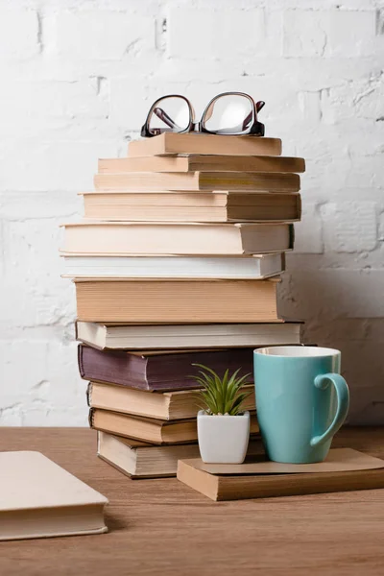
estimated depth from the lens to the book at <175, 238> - 1.33 meters
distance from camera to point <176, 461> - 1.31 meters
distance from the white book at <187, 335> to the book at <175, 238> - 0.10 meters
